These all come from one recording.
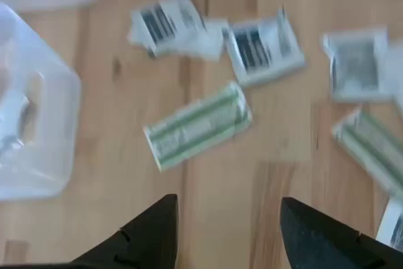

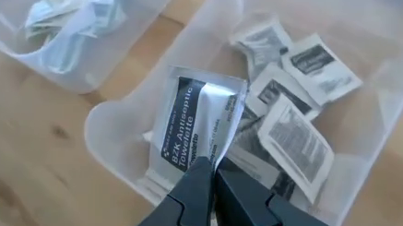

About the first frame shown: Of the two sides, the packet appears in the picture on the right.
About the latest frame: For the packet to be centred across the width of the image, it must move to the left.
